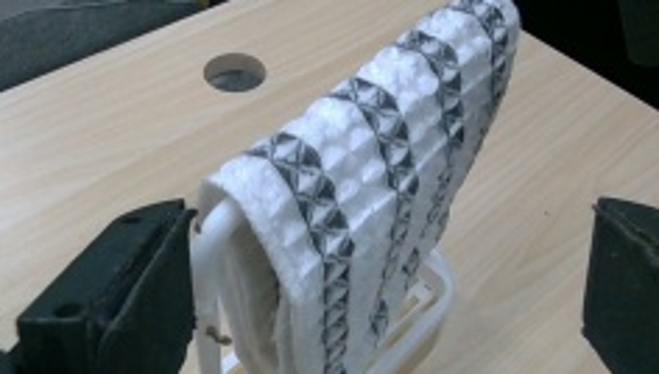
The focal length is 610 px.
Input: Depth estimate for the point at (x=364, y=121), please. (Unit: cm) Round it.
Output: 17 cm, roughly.
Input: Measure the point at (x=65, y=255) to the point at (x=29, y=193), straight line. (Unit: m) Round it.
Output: About 0.06 m, straight-line.
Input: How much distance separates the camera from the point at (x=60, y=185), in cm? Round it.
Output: It's roughly 39 cm from the lens.
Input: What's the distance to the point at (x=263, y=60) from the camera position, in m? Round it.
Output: I'd say 0.50 m.
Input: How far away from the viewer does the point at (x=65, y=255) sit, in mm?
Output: It's about 361 mm away.
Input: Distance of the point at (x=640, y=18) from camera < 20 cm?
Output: Yep.
